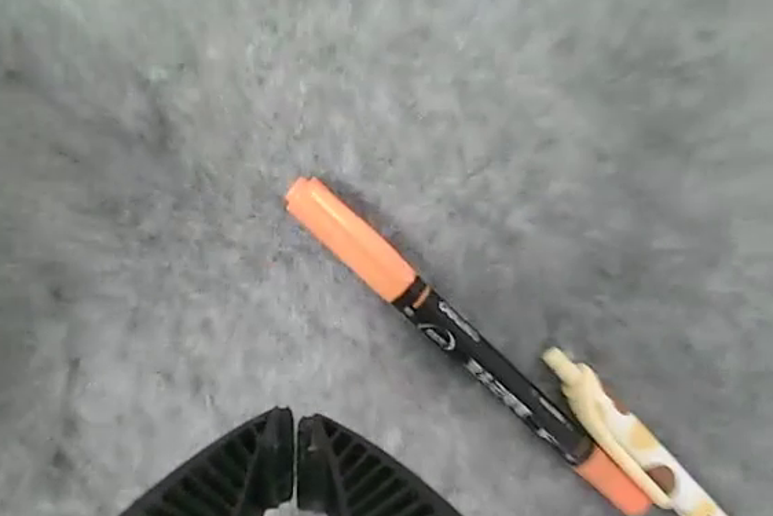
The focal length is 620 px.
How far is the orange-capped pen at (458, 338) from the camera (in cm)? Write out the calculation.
Physical size ≈ 14.5 cm
Opposite edges: (293, 185), (645, 511)
Size in pixels = √((645 - 293)² + (511 - 185)²) = 480 px
Depth = focal length · physical size / size in pixels = 620 · 14.5 / 480 = 18.7 cm
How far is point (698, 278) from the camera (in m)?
0.198
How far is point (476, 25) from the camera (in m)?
0.186
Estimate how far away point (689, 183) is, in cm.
19.6
